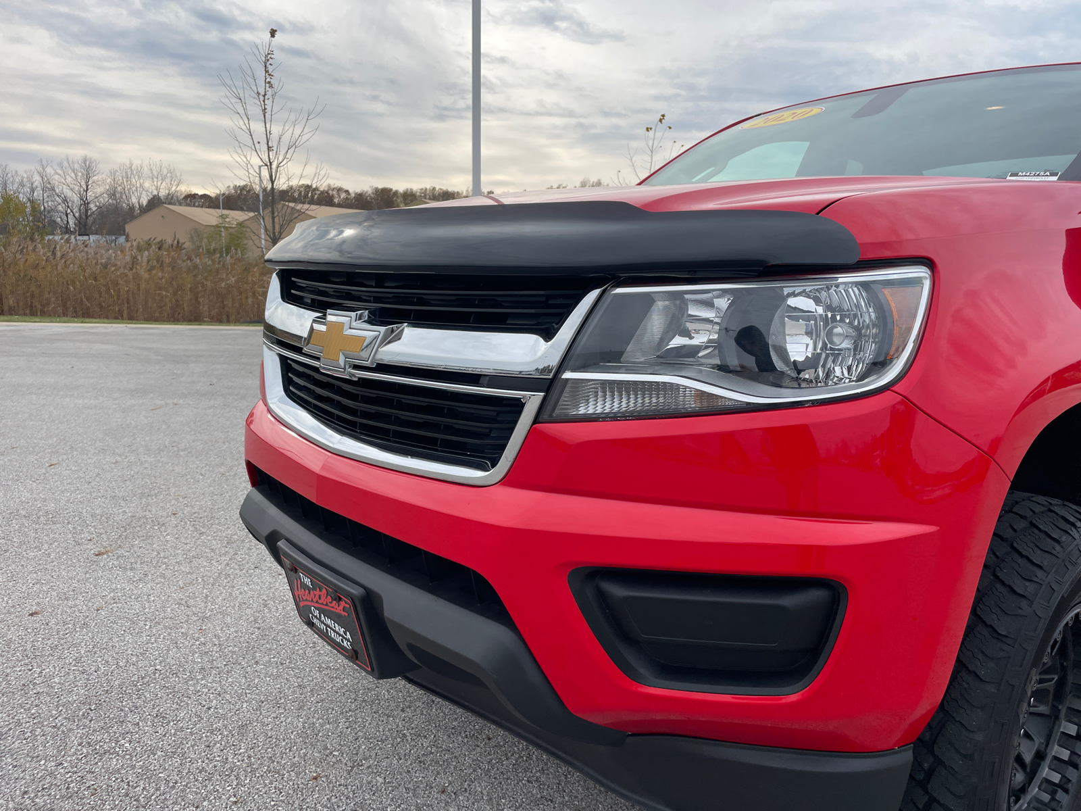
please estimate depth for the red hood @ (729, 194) 1.55 metres
